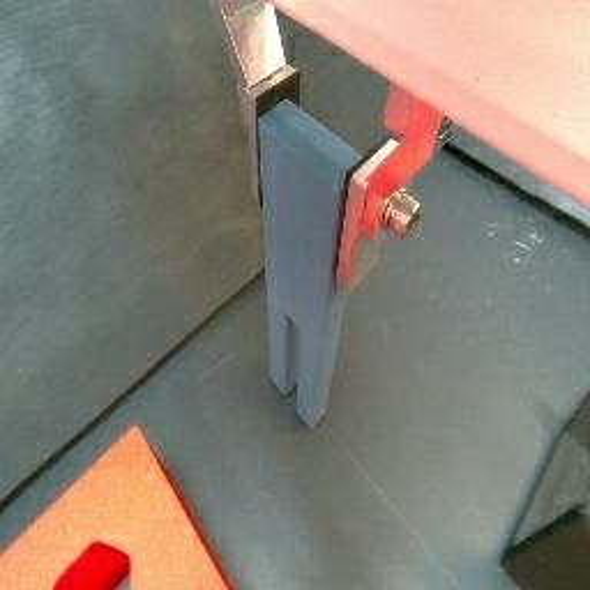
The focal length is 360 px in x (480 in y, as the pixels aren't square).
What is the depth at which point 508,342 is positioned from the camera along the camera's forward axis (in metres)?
0.259

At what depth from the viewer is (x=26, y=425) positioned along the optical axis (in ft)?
0.712

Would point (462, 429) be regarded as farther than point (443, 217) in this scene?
No

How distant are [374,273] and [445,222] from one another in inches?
3.26

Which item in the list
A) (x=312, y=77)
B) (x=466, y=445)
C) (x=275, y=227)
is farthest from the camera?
(x=312, y=77)

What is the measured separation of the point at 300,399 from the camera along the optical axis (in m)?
0.219

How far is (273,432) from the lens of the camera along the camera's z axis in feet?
0.768

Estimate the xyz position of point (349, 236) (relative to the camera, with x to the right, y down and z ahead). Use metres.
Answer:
(0.021, -0.016, 0.122)

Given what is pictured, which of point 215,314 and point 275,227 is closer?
point 275,227

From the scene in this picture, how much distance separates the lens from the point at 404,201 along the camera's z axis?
0.110 meters

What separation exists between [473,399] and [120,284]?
243 millimetres

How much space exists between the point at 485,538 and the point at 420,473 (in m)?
0.041

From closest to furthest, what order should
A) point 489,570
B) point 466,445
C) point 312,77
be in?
point 489,570 < point 466,445 < point 312,77

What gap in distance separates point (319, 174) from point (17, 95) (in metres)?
0.205

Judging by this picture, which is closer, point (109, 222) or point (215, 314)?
point (109, 222)

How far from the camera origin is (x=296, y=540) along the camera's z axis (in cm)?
20.3

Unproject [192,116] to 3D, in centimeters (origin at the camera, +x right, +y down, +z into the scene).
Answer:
(-7.0, -9.9, 26.3)

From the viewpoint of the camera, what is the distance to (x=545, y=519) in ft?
0.646

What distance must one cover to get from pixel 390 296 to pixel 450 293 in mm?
47

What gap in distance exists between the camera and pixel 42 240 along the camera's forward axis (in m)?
0.219

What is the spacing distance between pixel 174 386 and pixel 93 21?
7.39 inches

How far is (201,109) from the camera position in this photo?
266 millimetres

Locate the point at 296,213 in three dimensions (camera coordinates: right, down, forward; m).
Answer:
(0.003, -0.024, 0.138)
